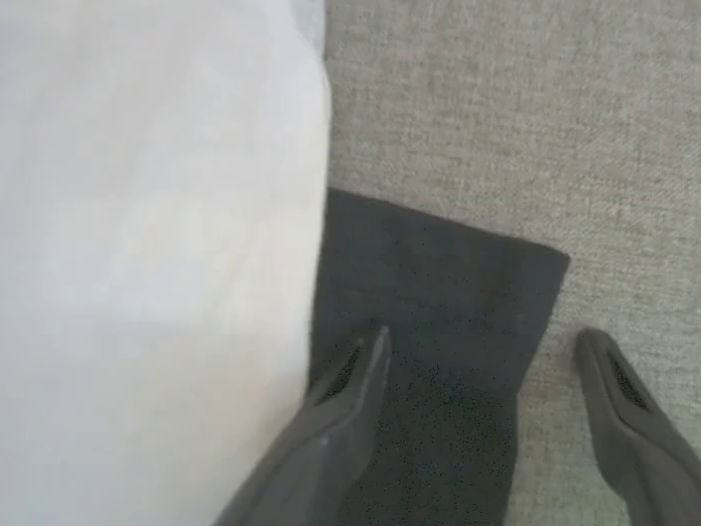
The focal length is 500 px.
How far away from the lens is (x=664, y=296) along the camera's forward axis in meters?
0.095

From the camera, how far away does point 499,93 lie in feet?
0.353

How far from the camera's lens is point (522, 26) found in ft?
0.355

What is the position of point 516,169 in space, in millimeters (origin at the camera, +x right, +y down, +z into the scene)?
(36, -21, 105)

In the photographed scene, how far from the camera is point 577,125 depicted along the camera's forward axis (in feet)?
0.339

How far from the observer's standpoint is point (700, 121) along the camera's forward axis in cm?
9.7

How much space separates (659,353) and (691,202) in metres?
0.034

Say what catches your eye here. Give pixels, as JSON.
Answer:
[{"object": "black strip", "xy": [433, 335]}]

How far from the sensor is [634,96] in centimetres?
10.1

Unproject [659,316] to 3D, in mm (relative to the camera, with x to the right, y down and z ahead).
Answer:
(65, 11, 95)

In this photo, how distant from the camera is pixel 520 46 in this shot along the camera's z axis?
10.8cm

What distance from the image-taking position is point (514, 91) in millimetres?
107
